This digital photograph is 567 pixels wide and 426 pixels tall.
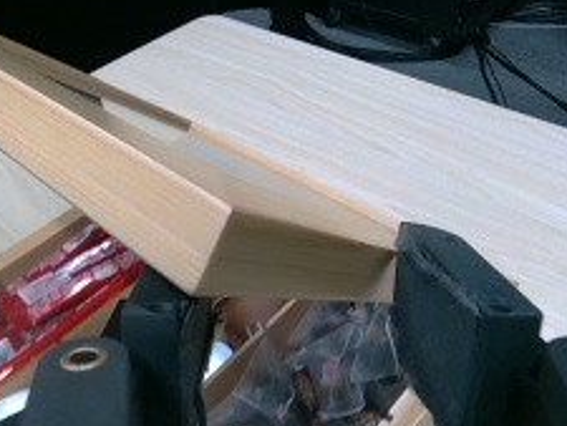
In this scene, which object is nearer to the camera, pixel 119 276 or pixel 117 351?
pixel 117 351

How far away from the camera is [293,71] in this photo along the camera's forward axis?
574 millimetres

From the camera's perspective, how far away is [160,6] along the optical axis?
1436 millimetres

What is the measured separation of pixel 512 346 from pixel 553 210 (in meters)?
0.374

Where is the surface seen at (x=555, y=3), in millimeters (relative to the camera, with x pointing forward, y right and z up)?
(2026, 973, 749)

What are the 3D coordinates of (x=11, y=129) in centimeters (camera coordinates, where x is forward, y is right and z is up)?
(9.5, -4.8, 1.5)

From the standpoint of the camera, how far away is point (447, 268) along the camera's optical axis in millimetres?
85

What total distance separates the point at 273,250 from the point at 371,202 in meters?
0.352

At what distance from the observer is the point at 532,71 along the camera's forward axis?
171.8 cm

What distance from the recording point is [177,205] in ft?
0.237

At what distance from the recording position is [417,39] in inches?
72.69

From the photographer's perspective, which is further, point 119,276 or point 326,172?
point 326,172

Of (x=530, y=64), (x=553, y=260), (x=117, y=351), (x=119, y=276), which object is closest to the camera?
(x=117, y=351)

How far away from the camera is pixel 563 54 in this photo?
1779mm

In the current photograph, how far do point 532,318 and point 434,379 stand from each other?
0.019 meters

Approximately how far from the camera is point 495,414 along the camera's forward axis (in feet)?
0.246

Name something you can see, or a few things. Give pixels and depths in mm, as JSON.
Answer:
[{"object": "tea bags", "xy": [296, 412], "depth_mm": 242}]
